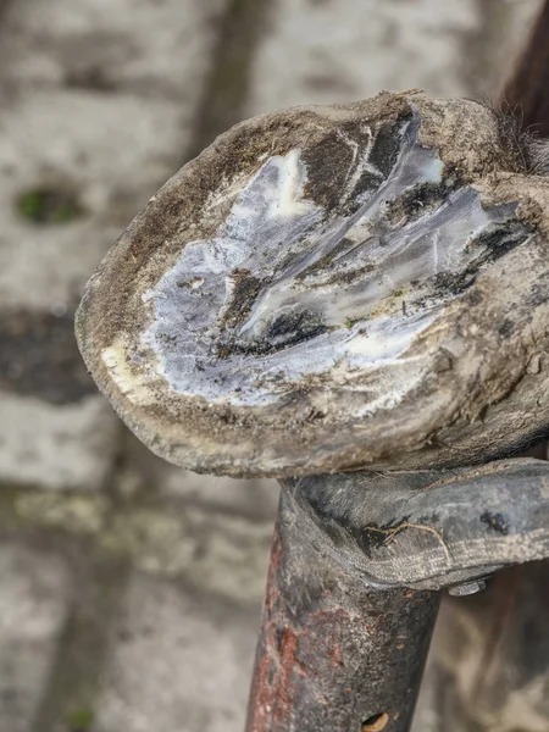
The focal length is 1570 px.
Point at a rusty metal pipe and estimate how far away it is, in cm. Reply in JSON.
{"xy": [334, 643], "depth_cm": 56.8}
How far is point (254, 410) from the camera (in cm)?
48.6
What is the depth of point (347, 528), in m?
0.53
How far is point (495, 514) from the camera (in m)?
0.47
